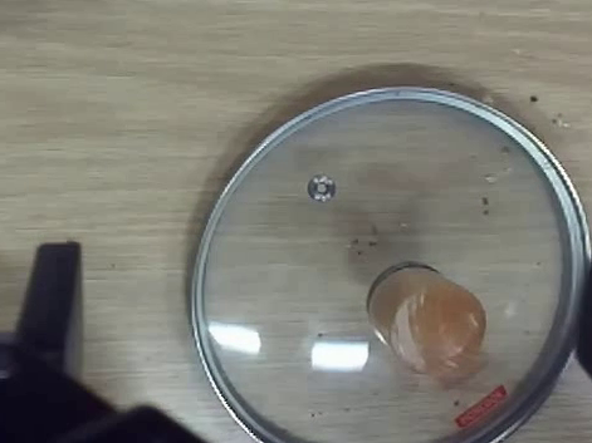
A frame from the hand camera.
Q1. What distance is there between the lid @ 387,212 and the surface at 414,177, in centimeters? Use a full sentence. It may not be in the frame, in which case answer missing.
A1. Taking depth into account, the lid @ 387,212 and the surface at 414,177 are 1.8 centimeters apart.

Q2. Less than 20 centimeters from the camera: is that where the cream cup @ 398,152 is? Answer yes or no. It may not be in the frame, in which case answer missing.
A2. missing

